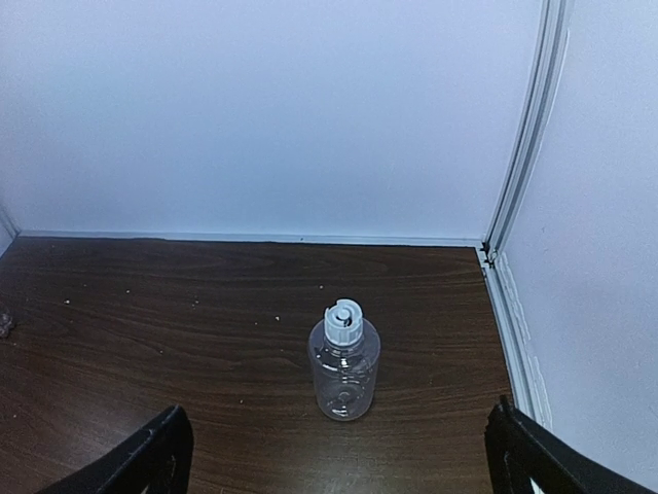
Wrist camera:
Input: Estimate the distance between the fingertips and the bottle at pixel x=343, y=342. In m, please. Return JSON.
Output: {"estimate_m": 0.193}
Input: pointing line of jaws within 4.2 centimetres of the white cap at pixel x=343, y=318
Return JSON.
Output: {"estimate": false}
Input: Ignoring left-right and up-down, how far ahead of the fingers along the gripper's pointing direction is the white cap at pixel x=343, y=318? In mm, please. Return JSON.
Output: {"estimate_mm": 169}
